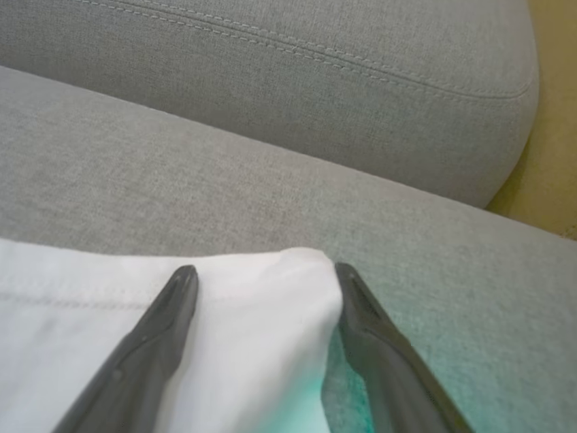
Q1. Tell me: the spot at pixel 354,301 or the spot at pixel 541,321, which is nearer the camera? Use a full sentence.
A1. Of the spot at pixel 354,301 and the spot at pixel 541,321, the camera is closer to the spot at pixel 354,301.

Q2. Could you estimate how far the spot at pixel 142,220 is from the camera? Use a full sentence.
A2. The camera is separated from the spot at pixel 142,220 by 11.3 cm.

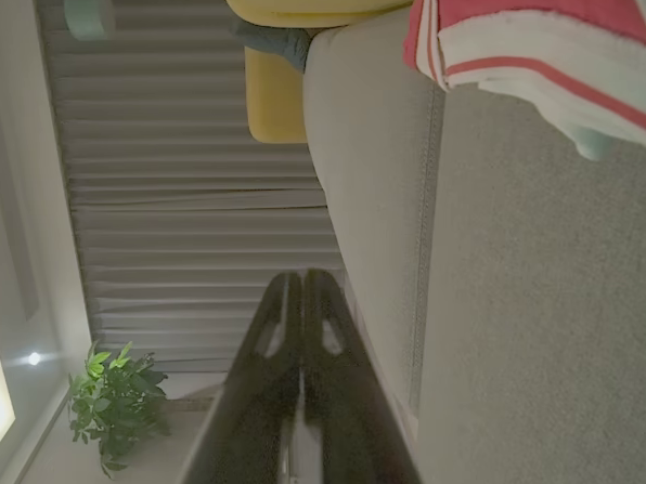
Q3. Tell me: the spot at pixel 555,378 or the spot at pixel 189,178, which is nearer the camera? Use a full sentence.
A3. Of the spot at pixel 555,378 and the spot at pixel 189,178, the camera is closer to the spot at pixel 555,378.

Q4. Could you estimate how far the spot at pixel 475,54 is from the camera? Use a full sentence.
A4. The camera is separated from the spot at pixel 475,54 by 19.1 cm.

